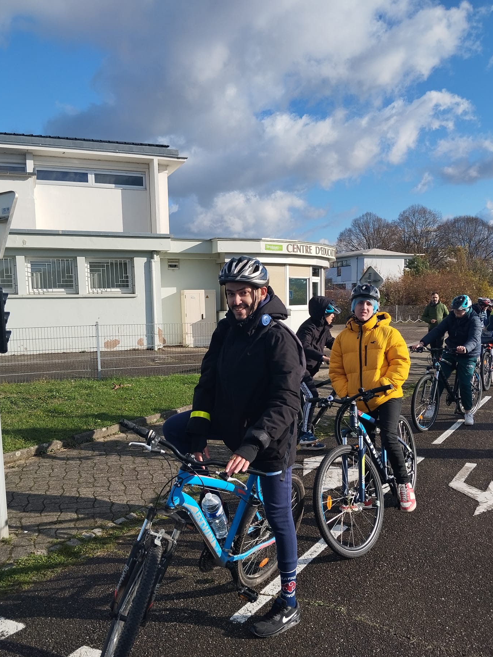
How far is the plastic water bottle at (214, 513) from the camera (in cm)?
329.3
